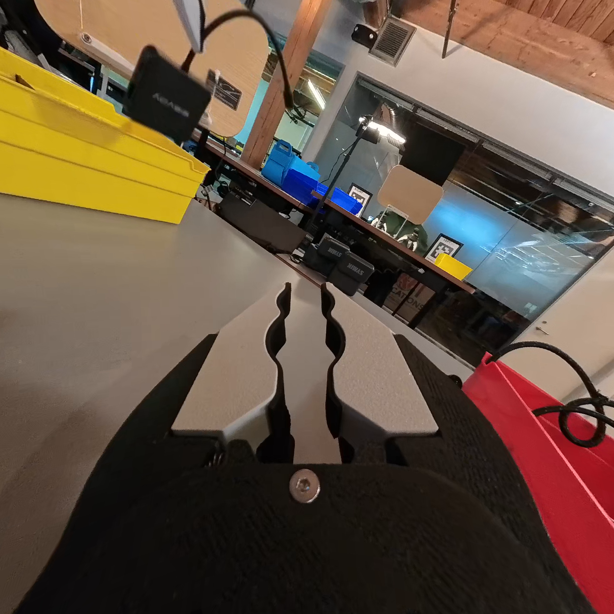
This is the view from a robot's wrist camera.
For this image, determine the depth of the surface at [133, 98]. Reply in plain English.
The camera sees the surface at [133, 98] at a depth of 0.22 metres.
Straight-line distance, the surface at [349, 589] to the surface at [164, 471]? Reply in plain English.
The surface at [349, 589] and the surface at [164, 471] sit about 0.04 metres from each other.
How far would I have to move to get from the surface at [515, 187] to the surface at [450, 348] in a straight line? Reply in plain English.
distance from the surface at [515, 187] to the surface at [450, 348] is roughly 2.22 metres
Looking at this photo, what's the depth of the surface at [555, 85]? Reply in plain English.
The distance between the lens and the surface at [555, 85] is 2.77 metres.
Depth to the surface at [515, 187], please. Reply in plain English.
The surface at [515, 187] is at a depth of 3.16 metres.
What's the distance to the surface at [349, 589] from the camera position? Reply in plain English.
The camera sees the surface at [349, 589] at a depth of 0.04 metres.
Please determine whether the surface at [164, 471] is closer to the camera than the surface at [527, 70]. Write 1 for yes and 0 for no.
1
